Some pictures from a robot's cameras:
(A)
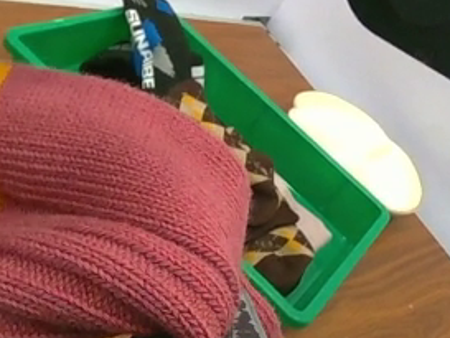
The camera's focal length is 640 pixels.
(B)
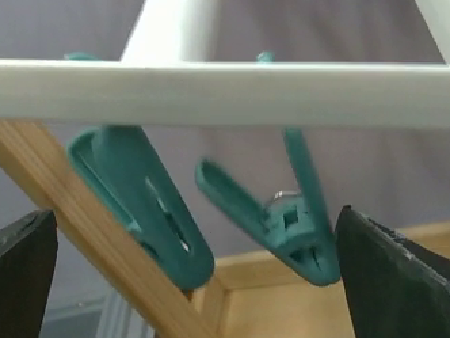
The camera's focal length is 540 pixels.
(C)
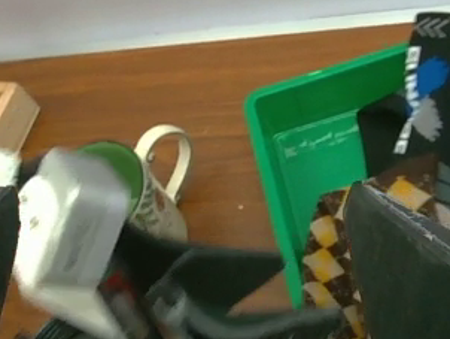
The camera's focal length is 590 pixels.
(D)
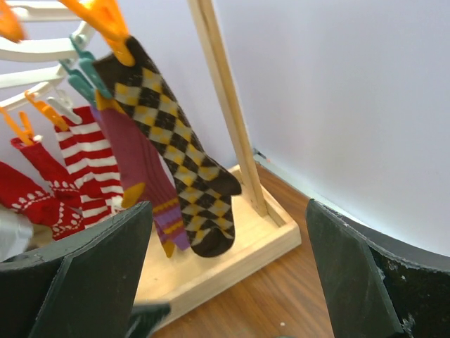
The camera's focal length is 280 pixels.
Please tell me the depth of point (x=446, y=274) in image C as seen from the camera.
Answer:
0.095 m
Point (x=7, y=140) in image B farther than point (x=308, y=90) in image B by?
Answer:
0.233 m
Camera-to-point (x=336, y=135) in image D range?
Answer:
0.482 m
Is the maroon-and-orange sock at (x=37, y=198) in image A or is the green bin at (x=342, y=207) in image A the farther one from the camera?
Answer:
the green bin
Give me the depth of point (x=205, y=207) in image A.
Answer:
0.110 m
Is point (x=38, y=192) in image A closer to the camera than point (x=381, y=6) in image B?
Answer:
yep
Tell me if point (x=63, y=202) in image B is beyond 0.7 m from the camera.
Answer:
nope
